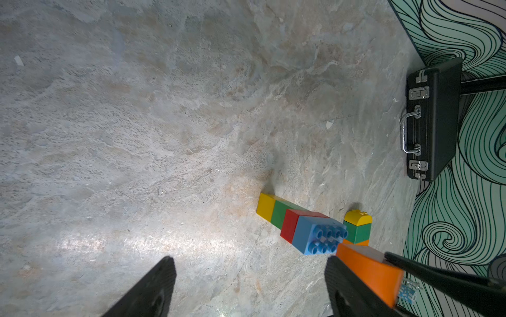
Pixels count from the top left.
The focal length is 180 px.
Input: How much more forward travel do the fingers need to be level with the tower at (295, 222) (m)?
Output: 0.086 m
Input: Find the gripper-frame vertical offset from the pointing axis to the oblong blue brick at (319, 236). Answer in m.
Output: 0.058 m down
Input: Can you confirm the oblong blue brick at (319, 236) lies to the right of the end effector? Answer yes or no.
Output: Yes
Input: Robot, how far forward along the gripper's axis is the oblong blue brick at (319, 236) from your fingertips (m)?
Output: 0.068 m
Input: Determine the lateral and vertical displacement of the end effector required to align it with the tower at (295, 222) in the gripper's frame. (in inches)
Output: 2.0 in to the right, then 2.3 in down
